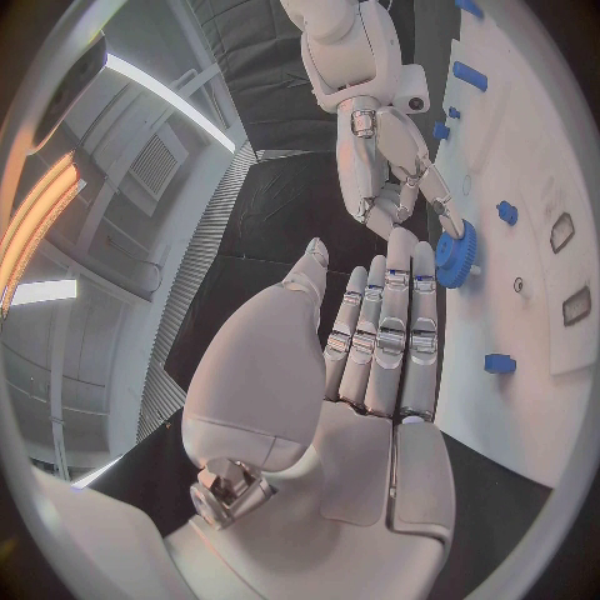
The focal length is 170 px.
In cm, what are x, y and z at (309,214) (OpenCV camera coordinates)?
(3.7, -40.0, 91.6)

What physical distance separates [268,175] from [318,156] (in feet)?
1.292

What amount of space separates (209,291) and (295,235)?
62.0 centimetres

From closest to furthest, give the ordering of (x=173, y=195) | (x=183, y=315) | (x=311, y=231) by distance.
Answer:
(x=311, y=231) < (x=183, y=315) < (x=173, y=195)

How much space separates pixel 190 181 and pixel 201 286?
1345 millimetres

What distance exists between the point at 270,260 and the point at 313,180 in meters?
0.509

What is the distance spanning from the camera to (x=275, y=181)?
3.607ft

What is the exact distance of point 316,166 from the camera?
1.014 meters

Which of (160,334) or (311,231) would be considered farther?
(160,334)

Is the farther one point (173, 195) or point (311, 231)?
point (173, 195)

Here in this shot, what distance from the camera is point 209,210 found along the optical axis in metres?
1.367

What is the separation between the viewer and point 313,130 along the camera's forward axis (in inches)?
38.33

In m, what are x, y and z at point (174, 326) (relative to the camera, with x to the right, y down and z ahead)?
(-0.995, 0.153, 1.092)

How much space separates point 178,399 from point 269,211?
1181mm

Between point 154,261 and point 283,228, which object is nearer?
point 283,228

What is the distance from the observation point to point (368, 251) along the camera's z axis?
74.8 centimetres

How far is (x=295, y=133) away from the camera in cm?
101.6

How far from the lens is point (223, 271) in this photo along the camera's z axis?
1018 mm

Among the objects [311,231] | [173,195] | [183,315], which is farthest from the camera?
[173,195]

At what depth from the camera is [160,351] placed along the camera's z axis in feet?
3.509

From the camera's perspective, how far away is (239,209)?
45.34 inches

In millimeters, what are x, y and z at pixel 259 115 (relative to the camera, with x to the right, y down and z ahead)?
(-322, -1109, 949)

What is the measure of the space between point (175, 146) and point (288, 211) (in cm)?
171.8
